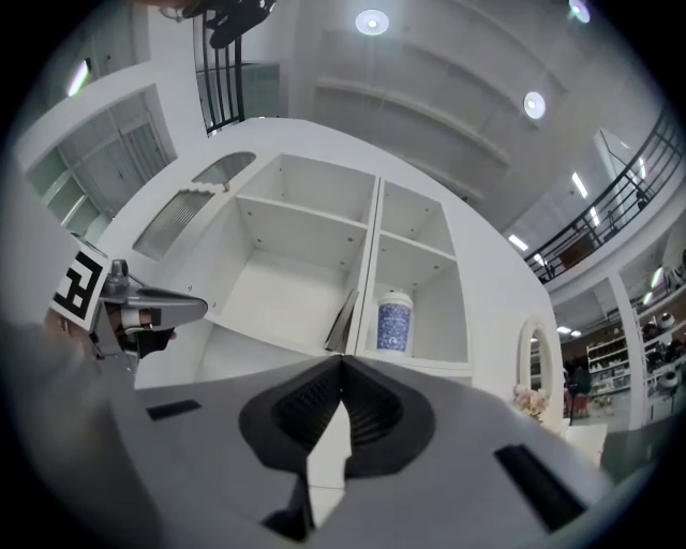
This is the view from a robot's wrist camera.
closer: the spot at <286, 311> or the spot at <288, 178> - the spot at <286, 311>
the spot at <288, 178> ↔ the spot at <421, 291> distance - 0.71 metres
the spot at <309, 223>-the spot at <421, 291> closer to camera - the spot at <309, 223>
